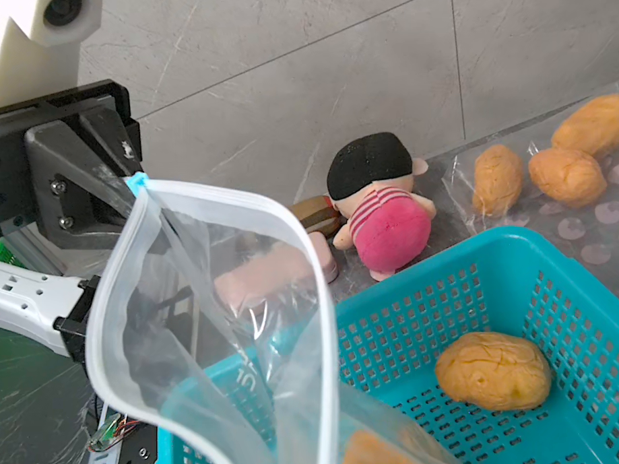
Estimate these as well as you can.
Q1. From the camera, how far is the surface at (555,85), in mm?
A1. I'd say 713 mm.

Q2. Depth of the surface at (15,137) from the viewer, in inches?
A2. It's roughly 9.0 in from the lens.

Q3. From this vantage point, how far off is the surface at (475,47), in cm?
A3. Depth: 67.4 cm.

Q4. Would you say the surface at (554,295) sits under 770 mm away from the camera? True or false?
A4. True

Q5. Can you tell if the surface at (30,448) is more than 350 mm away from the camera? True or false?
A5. True

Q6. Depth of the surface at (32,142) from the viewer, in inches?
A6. About 9.1 in.

